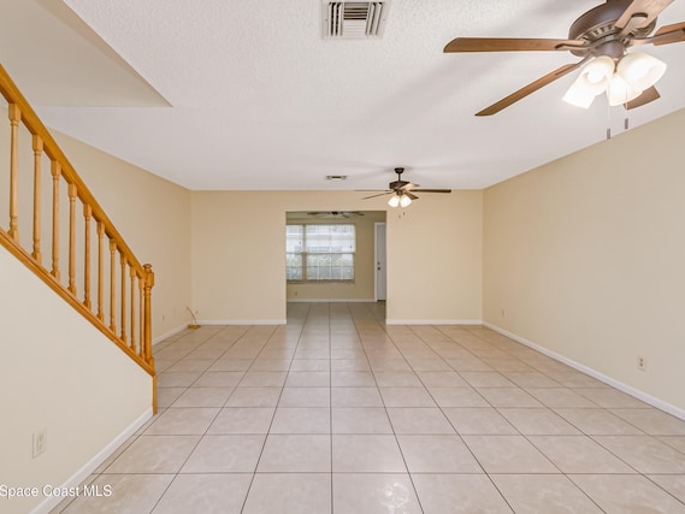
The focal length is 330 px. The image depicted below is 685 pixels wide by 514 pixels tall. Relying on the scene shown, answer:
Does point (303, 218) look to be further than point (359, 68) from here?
Yes

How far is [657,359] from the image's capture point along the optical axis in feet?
9.34

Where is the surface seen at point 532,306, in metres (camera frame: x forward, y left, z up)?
(4.58, -2.62, -0.68)

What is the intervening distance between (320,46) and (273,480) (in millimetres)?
2437

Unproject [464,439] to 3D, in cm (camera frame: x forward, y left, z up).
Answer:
(236, -87, -131)

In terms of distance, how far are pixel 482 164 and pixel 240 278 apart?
4.38 m

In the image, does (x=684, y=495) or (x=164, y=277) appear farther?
(x=164, y=277)

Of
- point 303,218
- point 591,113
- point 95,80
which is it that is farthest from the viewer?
point 303,218

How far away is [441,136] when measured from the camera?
10.2 feet

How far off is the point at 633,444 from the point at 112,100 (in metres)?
4.49

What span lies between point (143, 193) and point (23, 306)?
127 inches

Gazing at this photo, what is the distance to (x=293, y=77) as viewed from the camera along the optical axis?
6.58 ft

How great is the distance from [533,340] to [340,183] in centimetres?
360

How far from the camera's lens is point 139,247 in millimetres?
4218

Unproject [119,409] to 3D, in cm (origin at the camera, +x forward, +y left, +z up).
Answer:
(225, 156, -107)

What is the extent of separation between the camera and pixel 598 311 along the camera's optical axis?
345 cm

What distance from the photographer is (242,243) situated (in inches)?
236

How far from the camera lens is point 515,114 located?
2.65 metres

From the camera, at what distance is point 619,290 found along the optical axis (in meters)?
3.21

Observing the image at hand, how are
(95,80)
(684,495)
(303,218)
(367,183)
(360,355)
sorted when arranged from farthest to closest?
1. (303,218)
2. (367,183)
3. (360,355)
4. (95,80)
5. (684,495)

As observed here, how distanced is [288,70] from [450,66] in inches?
37.2

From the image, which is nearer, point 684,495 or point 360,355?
point 684,495

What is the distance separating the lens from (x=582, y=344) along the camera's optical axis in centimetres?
368
